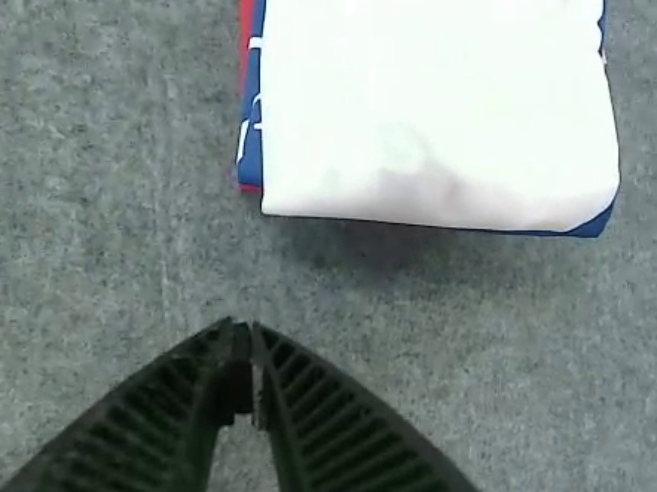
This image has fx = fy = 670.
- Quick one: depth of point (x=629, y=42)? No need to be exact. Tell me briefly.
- About 43cm.
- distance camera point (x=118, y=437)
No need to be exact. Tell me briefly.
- It's roughly 10cm from the lens.
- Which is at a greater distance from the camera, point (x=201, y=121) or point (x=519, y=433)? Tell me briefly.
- Looks like point (x=519, y=433).
